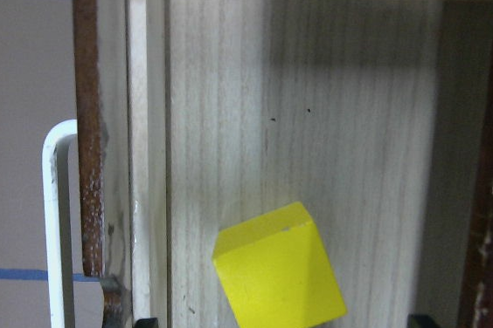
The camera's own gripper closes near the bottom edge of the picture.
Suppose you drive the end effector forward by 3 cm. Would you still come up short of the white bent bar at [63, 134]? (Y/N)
Y
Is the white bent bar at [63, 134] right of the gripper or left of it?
left
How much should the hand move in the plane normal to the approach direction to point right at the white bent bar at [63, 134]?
10.2 cm to the left, 7.5 cm up
